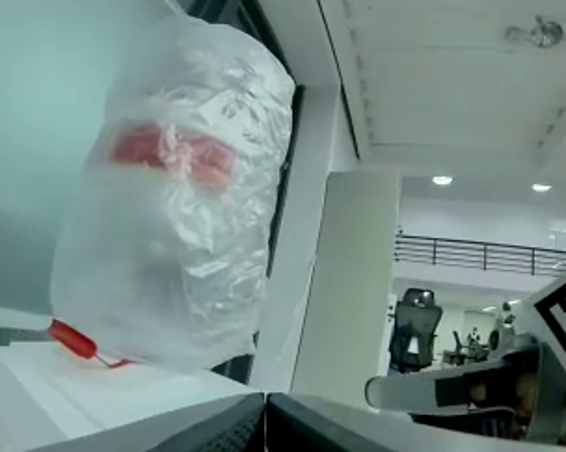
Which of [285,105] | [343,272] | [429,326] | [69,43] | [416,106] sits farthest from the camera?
[429,326]

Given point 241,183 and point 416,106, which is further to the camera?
point 416,106

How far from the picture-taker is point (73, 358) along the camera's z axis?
274 mm

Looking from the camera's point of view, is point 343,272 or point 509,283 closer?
point 343,272

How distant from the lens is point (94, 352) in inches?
9.52

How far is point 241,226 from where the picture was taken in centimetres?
32.9

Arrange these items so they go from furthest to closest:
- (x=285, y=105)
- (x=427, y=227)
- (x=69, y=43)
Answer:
(x=427, y=227) > (x=69, y=43) > (x=285, y=105)

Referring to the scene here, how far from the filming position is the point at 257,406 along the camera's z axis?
3.54 inches

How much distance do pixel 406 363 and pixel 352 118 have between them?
8.963 ft

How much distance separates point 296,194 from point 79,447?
6.104ft

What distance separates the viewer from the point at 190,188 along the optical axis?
0.29 m

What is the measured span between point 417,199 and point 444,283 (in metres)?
2.22

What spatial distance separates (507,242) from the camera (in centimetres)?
578.5

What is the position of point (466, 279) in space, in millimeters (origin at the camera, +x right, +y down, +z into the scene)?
(4648, 1265, 6369)

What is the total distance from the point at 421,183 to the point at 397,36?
4.38 m

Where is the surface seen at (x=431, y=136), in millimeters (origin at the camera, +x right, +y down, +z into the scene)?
(1636, -1012, 2921)

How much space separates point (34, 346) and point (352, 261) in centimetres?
152.5

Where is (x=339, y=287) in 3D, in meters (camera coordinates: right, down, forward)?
(0.331, 0.351, 1.579)

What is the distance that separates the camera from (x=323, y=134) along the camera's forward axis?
2.02 meters

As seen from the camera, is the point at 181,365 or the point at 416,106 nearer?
the point at 181,365

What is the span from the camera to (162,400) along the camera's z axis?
9.98 inches

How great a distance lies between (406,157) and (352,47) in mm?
1507

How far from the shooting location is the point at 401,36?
1.92m
